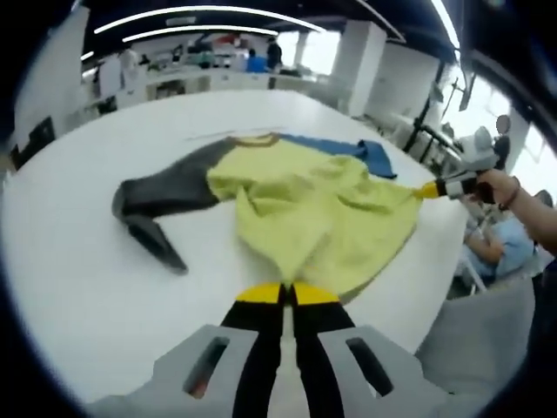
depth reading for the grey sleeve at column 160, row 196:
9 inches
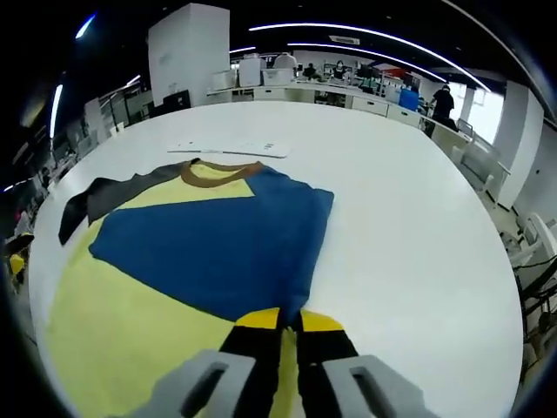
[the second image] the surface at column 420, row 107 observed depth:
55 inches
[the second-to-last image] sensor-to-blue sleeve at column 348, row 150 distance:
19 inches
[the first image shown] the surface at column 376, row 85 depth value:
140 inches
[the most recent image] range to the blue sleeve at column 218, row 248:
6 inches
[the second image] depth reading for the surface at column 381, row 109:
59 inches
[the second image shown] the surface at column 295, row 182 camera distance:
9 inches
